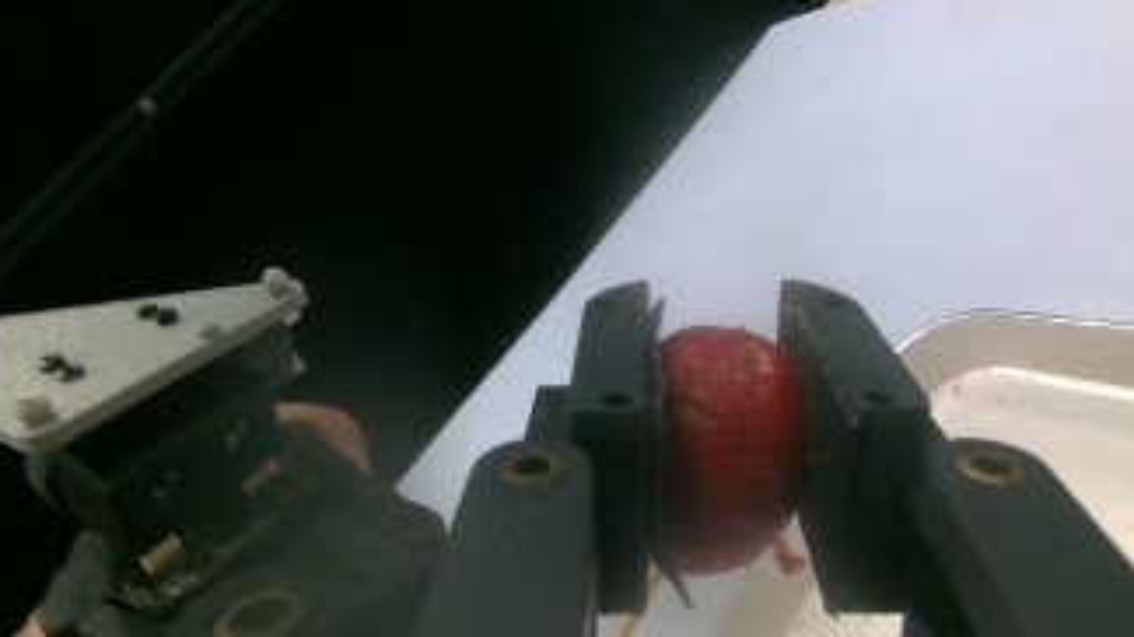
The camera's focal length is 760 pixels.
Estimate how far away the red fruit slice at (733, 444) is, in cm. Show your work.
True span ≈ 2.9 cm
Opposite edges: (731, 329), (736, 564)
Apparent span = sqrt((736 - 731)^2 + (564 - 329)^2) = 235 px
Distance = focal length * true span / apparent span = 760 * 2.9 / 235 = 9.4 cm
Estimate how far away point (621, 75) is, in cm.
105.4
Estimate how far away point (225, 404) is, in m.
0.167
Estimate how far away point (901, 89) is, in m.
0.379
